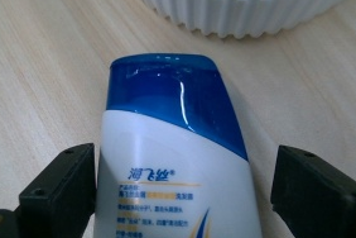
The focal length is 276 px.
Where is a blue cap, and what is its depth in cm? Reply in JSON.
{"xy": [174, 96], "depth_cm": 9.1}
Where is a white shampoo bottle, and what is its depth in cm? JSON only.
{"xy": [181, 198], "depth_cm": 8.5}
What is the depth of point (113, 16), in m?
0.138
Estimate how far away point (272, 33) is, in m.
0.124
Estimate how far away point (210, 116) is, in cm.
9.0
